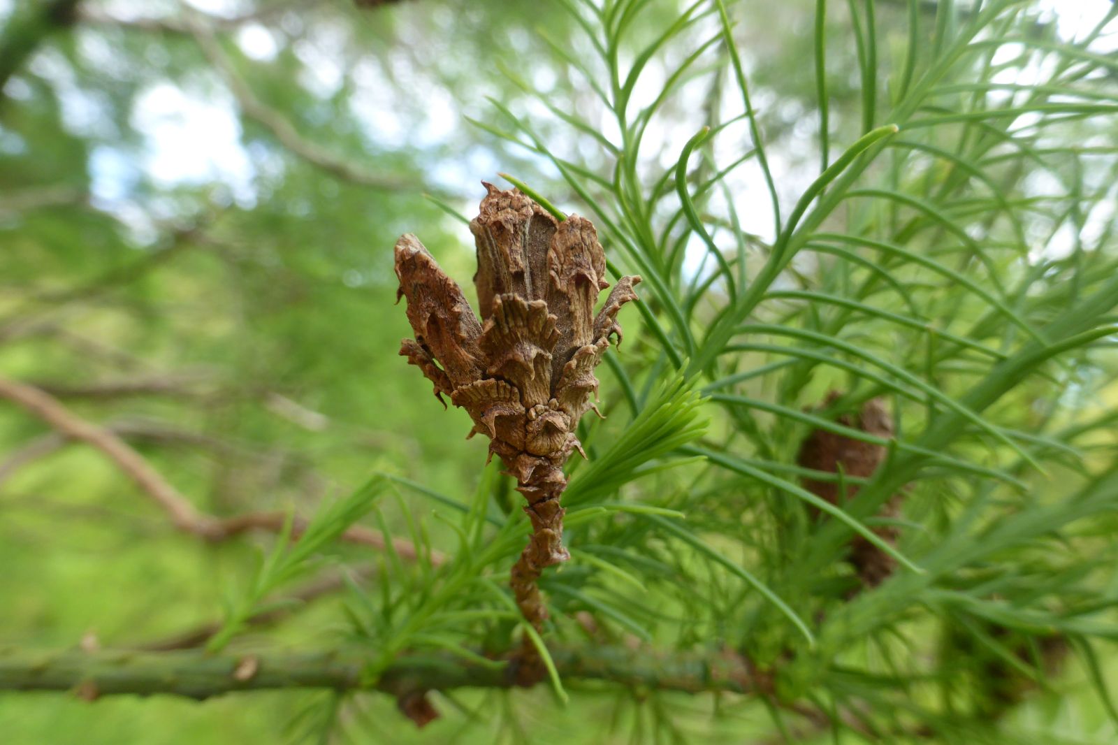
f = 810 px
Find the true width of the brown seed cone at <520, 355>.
Approximately 1.7 centimeters.
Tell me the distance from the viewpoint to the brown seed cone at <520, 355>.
Approximately 6.2 centimeters.
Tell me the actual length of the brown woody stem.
Approximately 2.0 centimeters.
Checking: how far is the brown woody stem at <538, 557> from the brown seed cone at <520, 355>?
Approximately 2.3 centimeters.
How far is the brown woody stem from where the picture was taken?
Approximately 7.6 centimeters.
